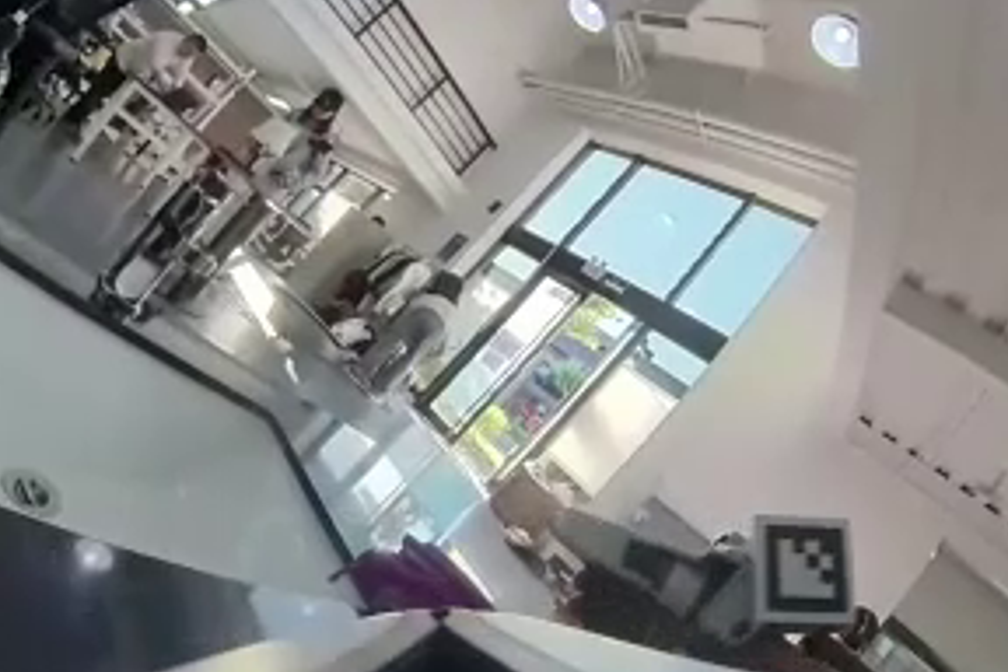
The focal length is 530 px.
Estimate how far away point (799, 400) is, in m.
3.466
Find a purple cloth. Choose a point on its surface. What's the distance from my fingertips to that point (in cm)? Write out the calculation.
Where the fingertips would meet: pixel (467, 592), depth ~ 11.0 cm
Purple cloth: pixel (418, 579), depth ~ 44.3 cm
Ahead = object depth - fingertip depth = 44.3 - 11.0 = 33.3 cm
Right of the fingertips ~ -2.0 cm
Down from the fingertips ~ 14.9 cm
Straight-line distance = sqrt(ahead**2 + right**2 + down**2) = sqrt(33.3**2 + (-2.0)**2 + 14.9**2) = 36.5 cm
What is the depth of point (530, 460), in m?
4.698
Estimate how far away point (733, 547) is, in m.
0.288
